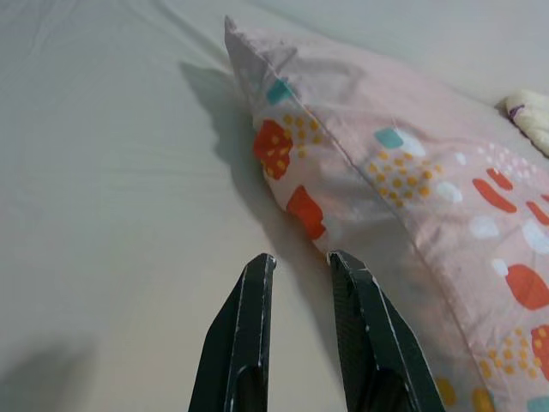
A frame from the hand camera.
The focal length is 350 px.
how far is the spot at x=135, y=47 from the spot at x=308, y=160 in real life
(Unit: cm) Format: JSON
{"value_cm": 35.0}
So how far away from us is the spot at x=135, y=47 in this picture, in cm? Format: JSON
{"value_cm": 50.5}
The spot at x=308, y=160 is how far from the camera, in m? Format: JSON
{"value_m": 0.319}
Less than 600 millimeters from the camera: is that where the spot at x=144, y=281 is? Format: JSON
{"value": true}
